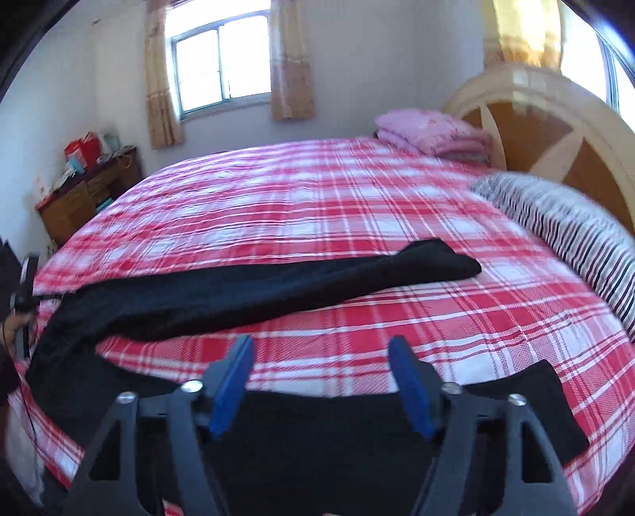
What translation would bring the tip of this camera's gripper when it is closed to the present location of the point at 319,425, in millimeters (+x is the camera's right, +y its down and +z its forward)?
(-1, 84, 36)

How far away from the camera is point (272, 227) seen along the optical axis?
18.36 inches

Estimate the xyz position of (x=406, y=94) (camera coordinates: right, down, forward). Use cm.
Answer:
(79.3, -162.8, 167.4)

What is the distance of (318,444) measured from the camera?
152mm

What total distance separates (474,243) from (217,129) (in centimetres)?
235.2

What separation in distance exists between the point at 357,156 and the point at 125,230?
34.73 inches

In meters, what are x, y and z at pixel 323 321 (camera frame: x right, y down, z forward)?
(0.004, 0.054, 0.268)

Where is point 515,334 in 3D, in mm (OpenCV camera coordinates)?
(218, 69, 201)

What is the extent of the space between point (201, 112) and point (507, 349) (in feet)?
8.548

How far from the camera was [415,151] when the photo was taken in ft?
2.960

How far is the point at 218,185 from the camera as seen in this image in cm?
73.4

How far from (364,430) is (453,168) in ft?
2.991

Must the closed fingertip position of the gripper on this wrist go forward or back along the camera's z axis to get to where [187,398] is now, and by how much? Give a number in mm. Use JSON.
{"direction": "back", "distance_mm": 63}

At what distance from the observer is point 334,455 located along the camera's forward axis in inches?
5.64

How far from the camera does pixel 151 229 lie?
53.1 cm

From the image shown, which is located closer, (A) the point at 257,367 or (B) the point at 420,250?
(A) the point at 257,367

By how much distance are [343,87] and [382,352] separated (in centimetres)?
224.1

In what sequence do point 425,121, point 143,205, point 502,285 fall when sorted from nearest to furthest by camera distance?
point 502,285 → point 143,205 → point 425,121

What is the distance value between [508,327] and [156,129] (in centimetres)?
274.6

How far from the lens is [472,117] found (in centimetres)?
94.0

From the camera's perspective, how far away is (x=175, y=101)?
1602mm

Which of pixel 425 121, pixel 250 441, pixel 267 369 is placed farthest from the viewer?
pixel 425 121

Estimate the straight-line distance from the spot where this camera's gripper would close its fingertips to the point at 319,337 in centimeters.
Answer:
12.5

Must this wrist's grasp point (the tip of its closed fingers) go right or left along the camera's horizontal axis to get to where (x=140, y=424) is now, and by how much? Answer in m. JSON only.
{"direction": "left", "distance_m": 0.061}

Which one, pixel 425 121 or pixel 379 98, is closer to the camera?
pixel 425 121

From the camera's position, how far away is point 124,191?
5.841 ft

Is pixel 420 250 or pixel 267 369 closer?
pixel 267 369
